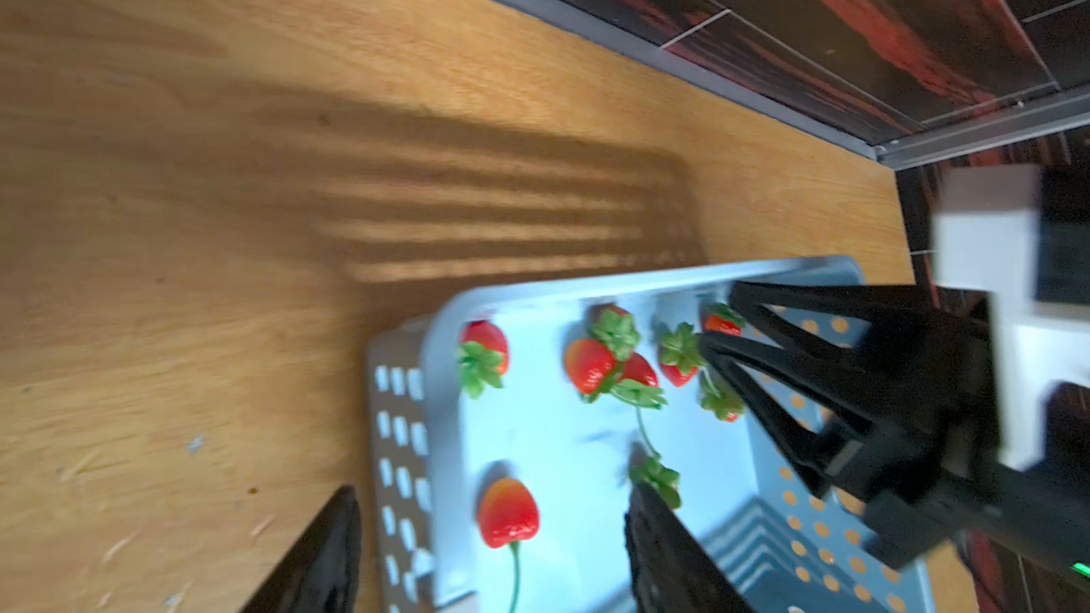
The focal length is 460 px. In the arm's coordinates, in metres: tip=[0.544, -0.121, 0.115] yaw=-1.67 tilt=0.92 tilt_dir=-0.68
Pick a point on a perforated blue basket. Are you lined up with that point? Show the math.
Perforated blue basket: pixel (401, 468)
Spot straight below the gripper: (478, 502)
Error right in the picture: about 0.018 m (measured parallel to the ground, though from here the point appears left of the landing spot)
Error up in the picture: about -0.006 m (measured parallel to the ground, though from here the point appears above the landing spot)
Picture right, in the arm's axes = (cos(yaw), sin(yaw)) = (cos(-1.67), sin(-1.67)) = (-0.099, -0.995)
Picture up, in the arm's axes = (-sin(yaw), cos(yaw)) = (0.995, -0.099)
Move = error right * picture right + error up * picture up = 0.018 * (-0.099, -0.995) + (-0.006) * (0.995, -0.099) = (-0.008, -0.017) m
Goal = tip + move = (0.544, -0.121) + (-0.008, -0.017) = (0.536, -0.138) m
Length of the move = sqrt((-0.008)^2 + (-0.017)^2) = 0.019 m
Lined up (within 0.02 m)? 0.019 < 0.02, so yes
